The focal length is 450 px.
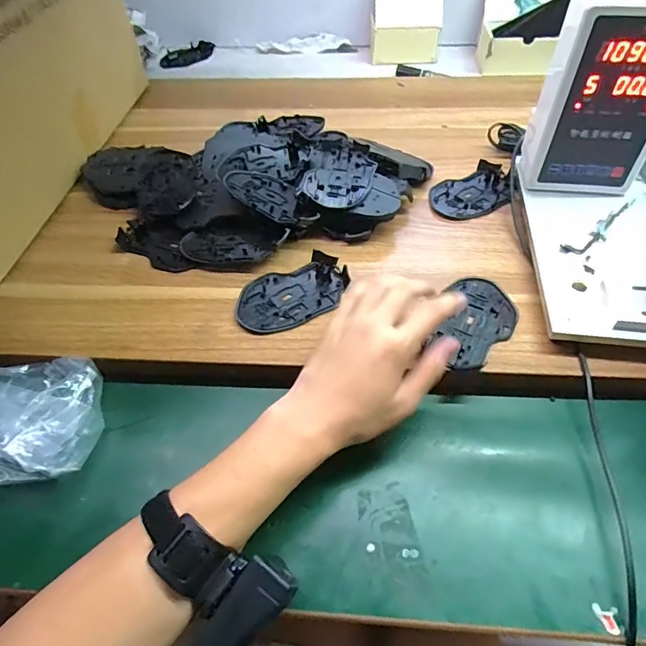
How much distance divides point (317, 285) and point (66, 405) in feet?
0.81

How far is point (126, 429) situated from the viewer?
1.317 ft

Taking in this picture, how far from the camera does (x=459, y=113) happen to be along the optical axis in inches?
27.07

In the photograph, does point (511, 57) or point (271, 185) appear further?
point (511, 57)

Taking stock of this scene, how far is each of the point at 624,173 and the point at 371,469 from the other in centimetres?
40.7

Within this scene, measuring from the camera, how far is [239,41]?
0.96 meters

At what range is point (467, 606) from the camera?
309 mm

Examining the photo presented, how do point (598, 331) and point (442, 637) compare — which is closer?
point (598, 331)

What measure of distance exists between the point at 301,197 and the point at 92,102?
0.39 meters

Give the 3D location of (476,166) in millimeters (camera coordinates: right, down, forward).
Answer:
(199, -202, 582)

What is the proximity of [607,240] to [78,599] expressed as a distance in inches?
20.77

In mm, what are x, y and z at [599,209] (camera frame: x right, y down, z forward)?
(296, -122, 482)

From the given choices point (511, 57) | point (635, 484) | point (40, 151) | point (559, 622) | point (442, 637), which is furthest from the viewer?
point (511, 57)

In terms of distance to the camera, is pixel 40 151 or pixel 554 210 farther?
pixel 40 151

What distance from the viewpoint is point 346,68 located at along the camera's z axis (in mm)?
869

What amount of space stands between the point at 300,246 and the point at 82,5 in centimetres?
45.3

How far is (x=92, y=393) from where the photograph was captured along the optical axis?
384mm

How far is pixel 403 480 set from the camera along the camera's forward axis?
0.36 m

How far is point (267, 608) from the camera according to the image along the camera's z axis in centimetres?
27.9

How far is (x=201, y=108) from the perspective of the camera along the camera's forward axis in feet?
2.50

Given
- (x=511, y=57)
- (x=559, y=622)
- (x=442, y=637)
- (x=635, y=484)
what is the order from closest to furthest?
1. (x=559, y=622)
2. (x=635, y=484)
3. (x=442, y=637)
4. (x=511, y=57)

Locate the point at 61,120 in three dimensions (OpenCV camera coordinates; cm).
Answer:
(-34.6, -26.7, 59.4)

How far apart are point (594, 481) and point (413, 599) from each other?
16.6cm
